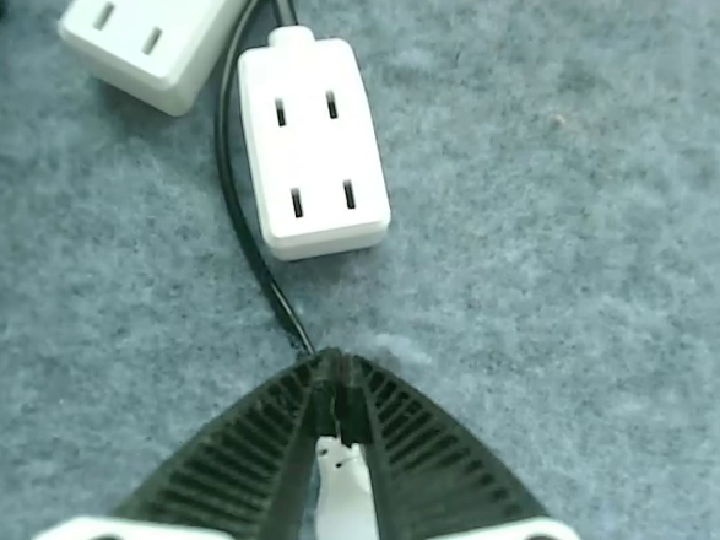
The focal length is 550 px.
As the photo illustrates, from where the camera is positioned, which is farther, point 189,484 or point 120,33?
point 120,33

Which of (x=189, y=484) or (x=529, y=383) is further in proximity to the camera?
(x=529, y=383)

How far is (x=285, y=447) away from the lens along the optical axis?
0.094m

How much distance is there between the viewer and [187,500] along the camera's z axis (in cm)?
8.1

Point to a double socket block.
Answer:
(313, 145)

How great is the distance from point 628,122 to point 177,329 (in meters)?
0.132

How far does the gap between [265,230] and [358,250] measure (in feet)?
0.092

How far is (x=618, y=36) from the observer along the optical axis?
0.154 m

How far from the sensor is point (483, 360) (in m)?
0.140

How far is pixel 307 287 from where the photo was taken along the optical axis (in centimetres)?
14.1

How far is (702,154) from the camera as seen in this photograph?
0.487 ft

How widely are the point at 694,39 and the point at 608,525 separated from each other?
134mm

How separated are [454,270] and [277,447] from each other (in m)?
0.069

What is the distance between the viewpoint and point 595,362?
140 millimetres

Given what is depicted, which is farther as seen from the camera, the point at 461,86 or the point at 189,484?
the point at 461,86

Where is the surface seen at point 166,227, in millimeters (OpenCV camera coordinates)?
(-49, -11, 143)

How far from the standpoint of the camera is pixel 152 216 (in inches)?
5.64

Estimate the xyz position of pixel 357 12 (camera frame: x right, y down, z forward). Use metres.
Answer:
(-0.001, -0.071, 0.153)
